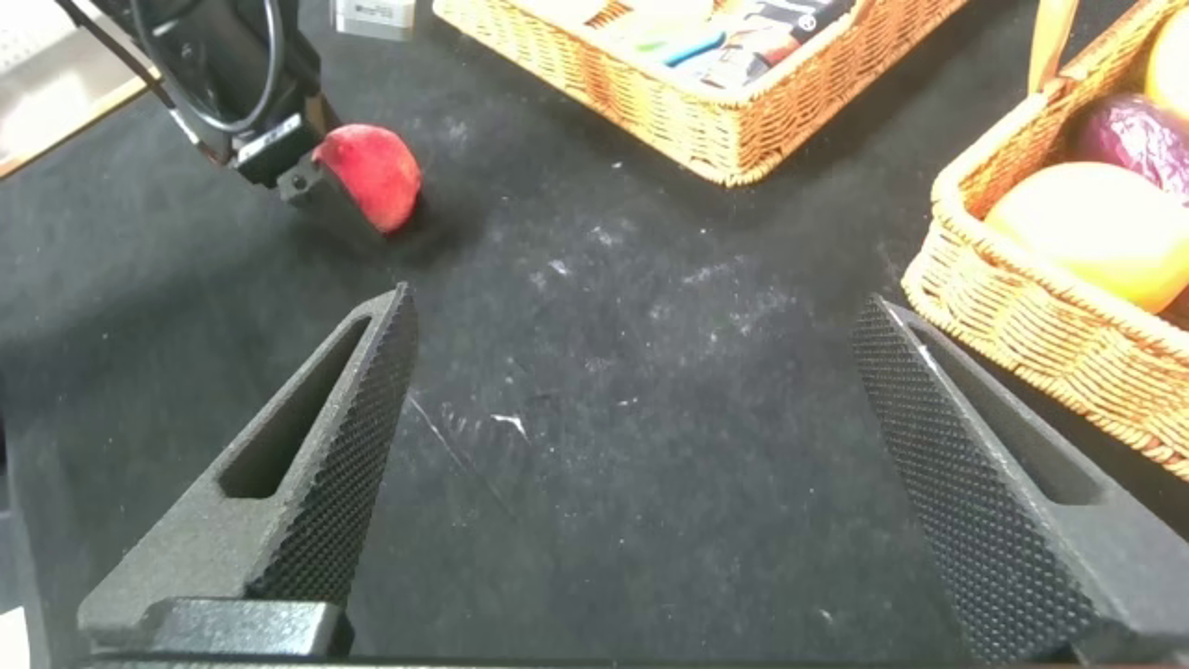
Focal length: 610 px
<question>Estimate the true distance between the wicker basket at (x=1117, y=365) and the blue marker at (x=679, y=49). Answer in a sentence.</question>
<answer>The blue marker at (x=679, y=49) lies at a distance from the wicker basket at (x=1117, y=365) of about 30.8 cm.</answer>
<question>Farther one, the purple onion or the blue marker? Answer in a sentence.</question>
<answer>Measured from the camera, the farther of the purple onion and the blue marker is the blue marker.</answer>
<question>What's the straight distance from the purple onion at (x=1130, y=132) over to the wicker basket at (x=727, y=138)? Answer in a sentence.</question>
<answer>The actual distance between the purple onion at (x=1130, y=132) and the wicker basket at (x=727, y=138) is close to 18.8 cm.</answer>
